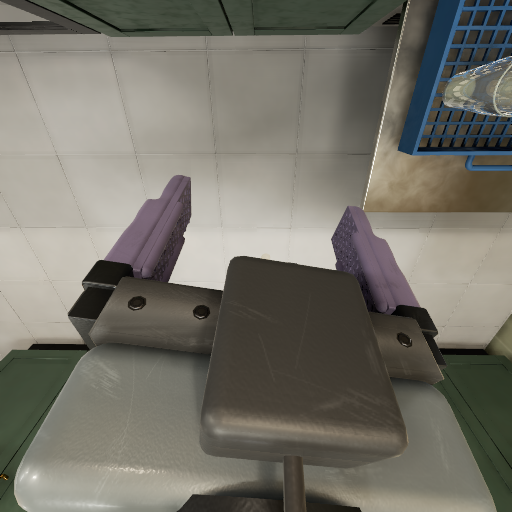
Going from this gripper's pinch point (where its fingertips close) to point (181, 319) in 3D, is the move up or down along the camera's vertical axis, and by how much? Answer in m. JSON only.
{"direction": "down", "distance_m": 0.046}

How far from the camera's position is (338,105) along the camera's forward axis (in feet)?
2.723

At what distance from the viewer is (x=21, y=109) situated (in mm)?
853

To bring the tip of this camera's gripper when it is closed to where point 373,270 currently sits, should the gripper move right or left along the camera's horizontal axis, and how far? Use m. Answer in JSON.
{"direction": "right", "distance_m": 0.046}

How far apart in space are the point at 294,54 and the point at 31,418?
177.5cm

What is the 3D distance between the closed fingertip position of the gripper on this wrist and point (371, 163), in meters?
0.576

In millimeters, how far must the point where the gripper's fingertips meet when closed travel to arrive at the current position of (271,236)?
946

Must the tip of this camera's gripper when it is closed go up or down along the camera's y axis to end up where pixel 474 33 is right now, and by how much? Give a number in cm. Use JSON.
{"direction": "up", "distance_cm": 41.3}

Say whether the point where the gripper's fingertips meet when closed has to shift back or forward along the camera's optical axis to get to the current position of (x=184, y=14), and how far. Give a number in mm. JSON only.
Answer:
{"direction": "forward", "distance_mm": 366}

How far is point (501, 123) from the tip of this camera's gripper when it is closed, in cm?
69.2

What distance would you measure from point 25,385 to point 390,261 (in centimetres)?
175.5

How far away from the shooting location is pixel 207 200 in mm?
1014

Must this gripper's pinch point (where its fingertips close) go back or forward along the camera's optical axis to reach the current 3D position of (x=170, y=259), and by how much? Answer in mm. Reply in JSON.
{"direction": "back", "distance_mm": 32}

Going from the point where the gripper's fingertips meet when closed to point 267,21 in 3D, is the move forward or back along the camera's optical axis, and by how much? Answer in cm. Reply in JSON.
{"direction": "forward", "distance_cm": 41.3}

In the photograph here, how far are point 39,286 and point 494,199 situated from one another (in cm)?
189.7

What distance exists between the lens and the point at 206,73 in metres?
0.790

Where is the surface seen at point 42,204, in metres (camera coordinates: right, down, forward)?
(-0.906, -0.218, 1.036)

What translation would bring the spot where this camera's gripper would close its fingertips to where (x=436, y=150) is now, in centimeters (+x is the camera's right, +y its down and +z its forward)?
(37.3, -19.3, 35.9)

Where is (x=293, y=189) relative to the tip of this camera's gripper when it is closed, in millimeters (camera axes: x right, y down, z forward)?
(144, -239, 829)

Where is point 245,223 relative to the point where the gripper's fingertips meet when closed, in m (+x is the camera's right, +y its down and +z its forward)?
(-0.053, -0.113, 0.911)
